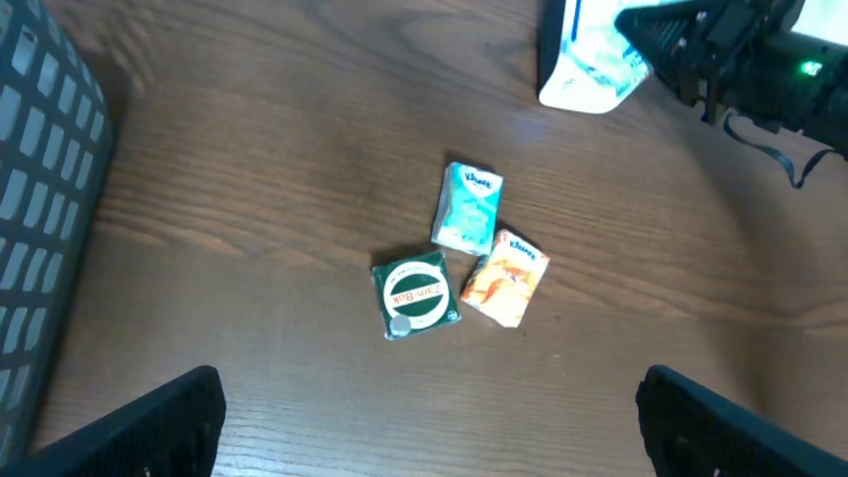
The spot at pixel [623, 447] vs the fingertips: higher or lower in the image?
lower

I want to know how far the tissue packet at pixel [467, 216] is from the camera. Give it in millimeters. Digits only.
375

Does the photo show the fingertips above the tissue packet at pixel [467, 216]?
no

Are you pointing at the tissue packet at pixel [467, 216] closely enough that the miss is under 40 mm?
no

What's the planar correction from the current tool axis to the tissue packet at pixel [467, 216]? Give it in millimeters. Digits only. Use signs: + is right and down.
[34, 75]

